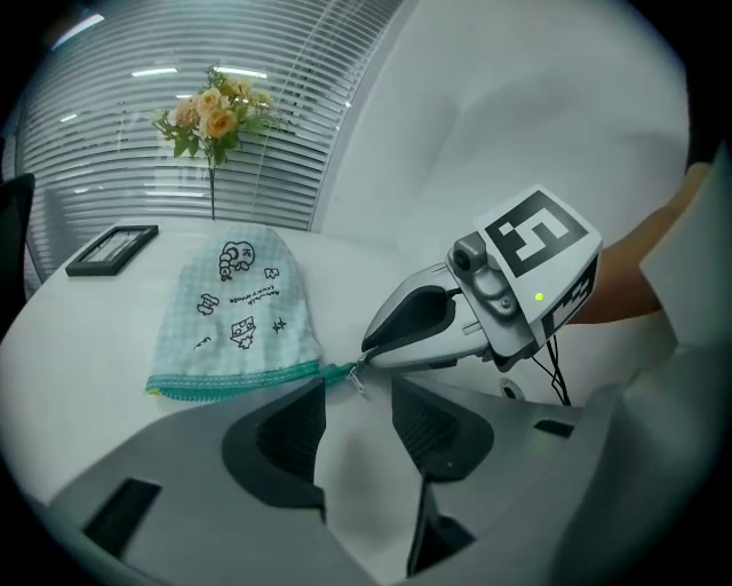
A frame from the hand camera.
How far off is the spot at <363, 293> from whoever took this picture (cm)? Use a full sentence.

Along the camera's viewing axis, the spot at <363, 293> is 28.1 centimetres out.

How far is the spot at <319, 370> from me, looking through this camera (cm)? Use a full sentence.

The range from the camera to the spot at <319, 370> is 14.0 centimetres.

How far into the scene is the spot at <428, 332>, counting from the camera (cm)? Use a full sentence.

The distance from the camera to the spot at <428, 332> is 13.4 centimetres.

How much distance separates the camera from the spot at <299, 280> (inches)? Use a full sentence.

From the viewpoint of this photo, the spot at <299, 280> is 7.9 inches away.

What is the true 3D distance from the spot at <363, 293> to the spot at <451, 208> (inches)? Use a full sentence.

From the spot at <363, 293> to the spot at <451, 208> it is 14.1 inches.

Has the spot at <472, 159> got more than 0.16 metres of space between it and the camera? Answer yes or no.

Yes

